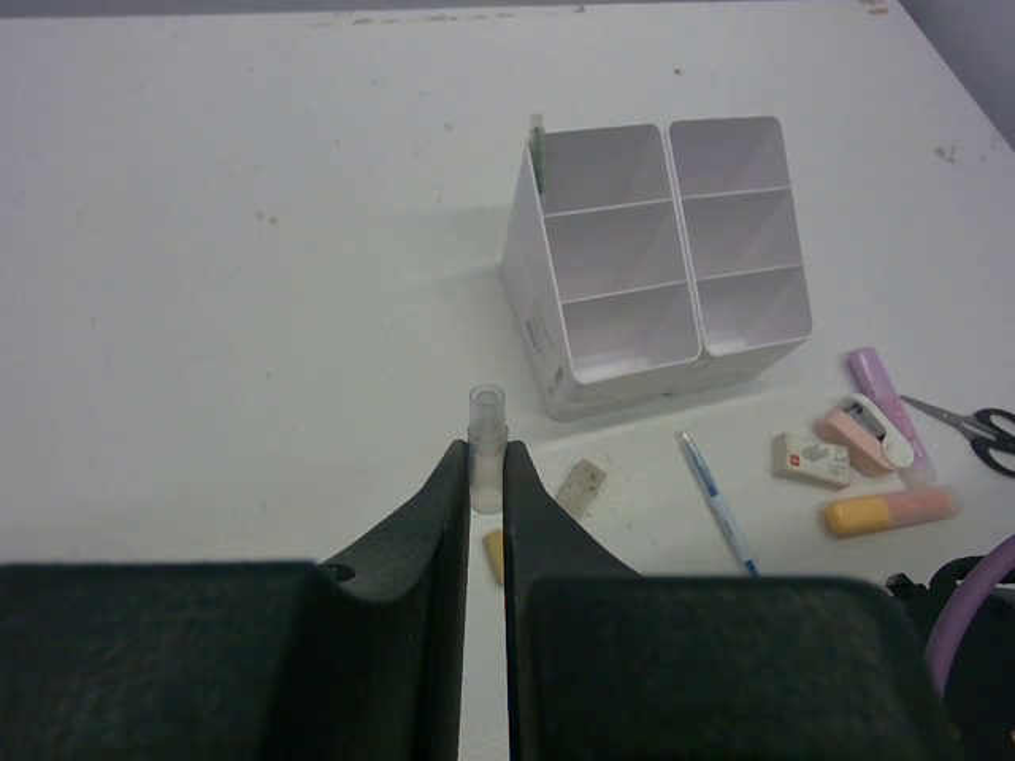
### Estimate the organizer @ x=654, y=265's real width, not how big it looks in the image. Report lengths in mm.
213 mm, roughly.

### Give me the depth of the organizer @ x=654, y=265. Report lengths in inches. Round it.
Maybe 17 in.

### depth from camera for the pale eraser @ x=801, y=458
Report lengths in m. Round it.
I'd say 0.45 m.

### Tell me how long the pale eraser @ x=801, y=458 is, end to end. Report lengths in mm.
Looks like 57 mm.

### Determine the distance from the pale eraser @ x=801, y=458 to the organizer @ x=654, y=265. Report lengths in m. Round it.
0.18 m

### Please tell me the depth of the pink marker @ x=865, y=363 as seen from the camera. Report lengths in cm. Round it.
Roughly 50 cm from the viewpoint.

